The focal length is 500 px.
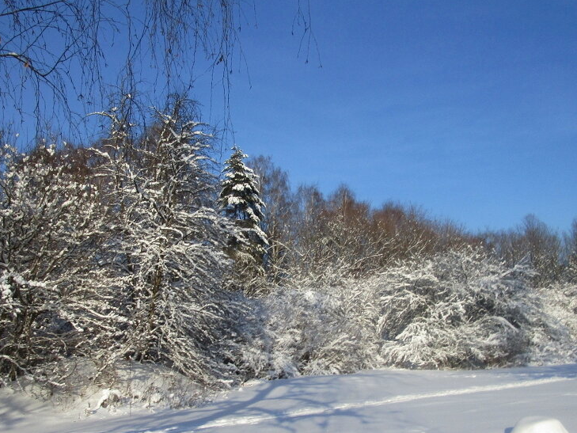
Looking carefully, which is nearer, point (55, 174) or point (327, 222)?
point (55, 174)

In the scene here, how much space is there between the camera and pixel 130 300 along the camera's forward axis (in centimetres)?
1189

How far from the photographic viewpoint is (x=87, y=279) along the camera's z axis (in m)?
9.96

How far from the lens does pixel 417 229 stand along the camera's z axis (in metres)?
41.0

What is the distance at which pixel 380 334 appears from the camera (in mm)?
18179

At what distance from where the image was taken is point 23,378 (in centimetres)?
961

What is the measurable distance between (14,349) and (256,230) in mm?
14027

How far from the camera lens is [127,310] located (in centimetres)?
1166

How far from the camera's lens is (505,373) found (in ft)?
45.9

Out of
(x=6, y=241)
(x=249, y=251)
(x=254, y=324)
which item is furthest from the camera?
(x=249, y=251)

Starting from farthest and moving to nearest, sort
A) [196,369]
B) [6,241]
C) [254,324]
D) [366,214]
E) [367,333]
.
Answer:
1. [366,214]
2. [367,333]
3. [254,324]
4. [196,369]
5. [6,241]

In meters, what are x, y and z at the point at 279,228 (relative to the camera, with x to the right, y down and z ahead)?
(-0.59, 0.74, 31.33)

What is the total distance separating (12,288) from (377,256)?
2560cm

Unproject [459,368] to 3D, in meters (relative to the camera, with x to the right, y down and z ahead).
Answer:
(5.52, 4.91, 16.21)

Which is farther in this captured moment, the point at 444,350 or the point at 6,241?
the point at 444,350

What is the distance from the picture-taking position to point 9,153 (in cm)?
1021

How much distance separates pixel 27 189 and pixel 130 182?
8.83 ft

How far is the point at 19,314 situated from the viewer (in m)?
9.60

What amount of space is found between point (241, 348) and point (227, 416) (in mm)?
5074

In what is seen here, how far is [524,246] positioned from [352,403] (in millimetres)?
49650

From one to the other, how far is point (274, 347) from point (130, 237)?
5.01m

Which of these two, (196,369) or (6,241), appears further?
(196,369)

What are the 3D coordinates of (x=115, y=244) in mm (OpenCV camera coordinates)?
(-4062, 669, 11817)
